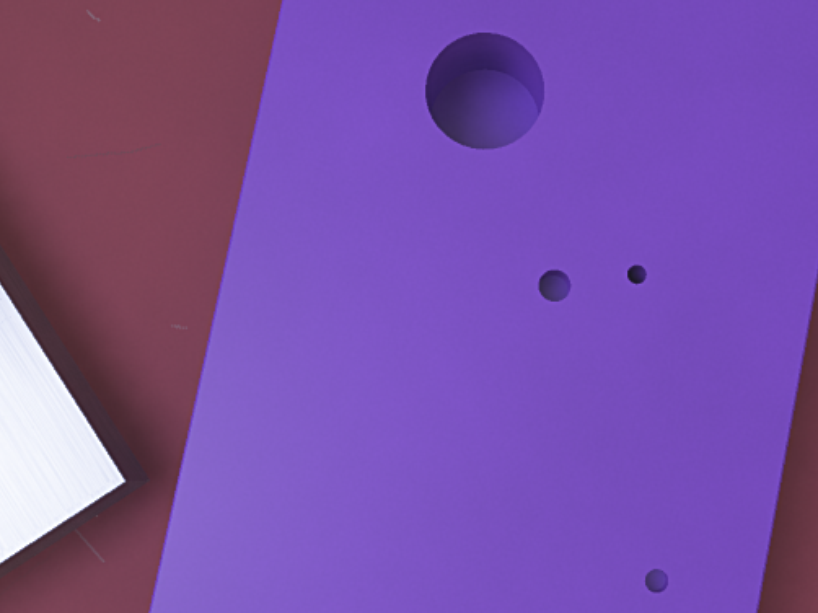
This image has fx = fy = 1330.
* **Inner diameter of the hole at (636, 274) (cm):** 0.4 cm
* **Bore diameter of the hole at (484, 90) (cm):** 2.6 cm
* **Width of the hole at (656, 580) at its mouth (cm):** 0.5 cm
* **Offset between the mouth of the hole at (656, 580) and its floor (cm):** 0.5 cm
